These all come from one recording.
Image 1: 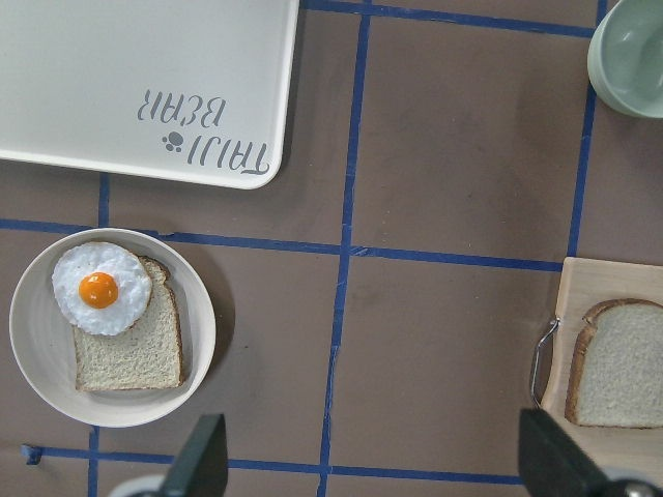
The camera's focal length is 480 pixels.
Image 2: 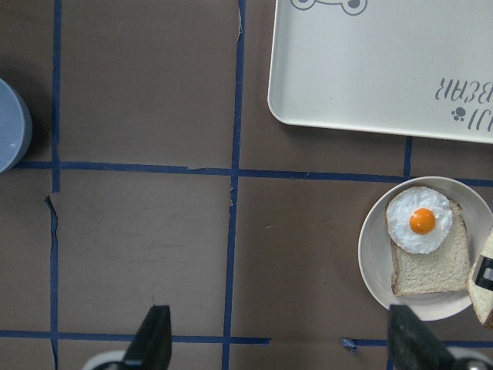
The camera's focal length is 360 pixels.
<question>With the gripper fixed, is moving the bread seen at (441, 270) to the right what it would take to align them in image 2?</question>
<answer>No.</answer>
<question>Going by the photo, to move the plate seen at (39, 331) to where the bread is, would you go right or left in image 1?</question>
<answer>Right.</answer>
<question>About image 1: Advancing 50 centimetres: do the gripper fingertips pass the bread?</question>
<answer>Yes.</answer>
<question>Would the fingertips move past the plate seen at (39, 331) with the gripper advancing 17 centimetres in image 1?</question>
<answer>No.</answer>
